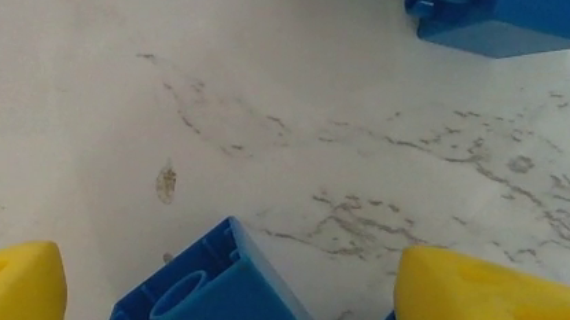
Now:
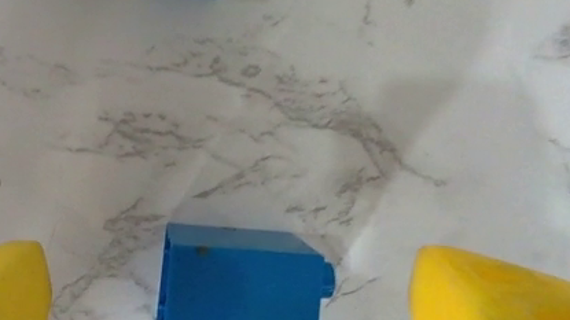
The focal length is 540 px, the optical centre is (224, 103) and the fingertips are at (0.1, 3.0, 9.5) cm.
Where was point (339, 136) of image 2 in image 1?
out of view
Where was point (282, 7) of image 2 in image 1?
out of view
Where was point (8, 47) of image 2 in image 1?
[211, 84]
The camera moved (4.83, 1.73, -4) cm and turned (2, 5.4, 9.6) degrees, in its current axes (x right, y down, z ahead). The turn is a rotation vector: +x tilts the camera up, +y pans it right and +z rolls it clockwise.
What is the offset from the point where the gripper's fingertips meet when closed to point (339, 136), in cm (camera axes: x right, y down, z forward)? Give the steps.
Match in image 1: out of view, so can't triangulate
Estimated depth ≈ 16.8 cm
Right of the camera = (x - centre x) * depth / focal length = (339 - 224) * 16.8 / 540 = 3.6 cm
Down from the camera = (y - centre y) * depth / focal length = (136 - 103) * 16.8 / 540 = 1.0 cm
From the fingertips = (right, down, depth) - fingertips = (3.6, 1.0, 16.8) - (0.1, 3.0, 9.5) = (3.5, -2.0, 7.3) cm
Between the fingers? no
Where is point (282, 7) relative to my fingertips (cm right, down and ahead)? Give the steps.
Match in image 1: out of view, so can't triangulate
Estimated depth ≈ 16.7 cm
Right of the camera = (x - centre x) * depth / focal length = (282 - 224) * 16.7 / 540 = 1.8 cm
Down from the camera = (y - centre y) * depth / focal length = (7 - 103) * 16.7 / 540 = -3.0 cm
From the fingertips = (right, down, depth) - fingertips = (1.8, -3.0, 16.7) - (0.1, 3.0, 9.5) = (1.7, -6.0, 7.2) cm
Between the fingers? no
